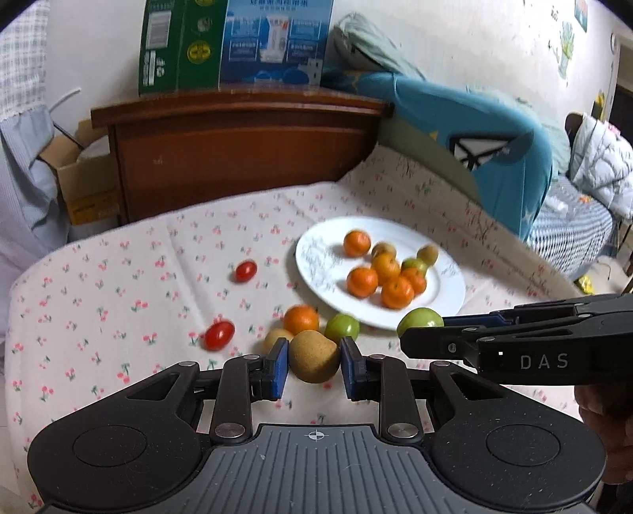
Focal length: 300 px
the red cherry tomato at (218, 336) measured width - 2.0 cm.
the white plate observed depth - 33.1 cm.
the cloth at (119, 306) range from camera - 24.5 cm.
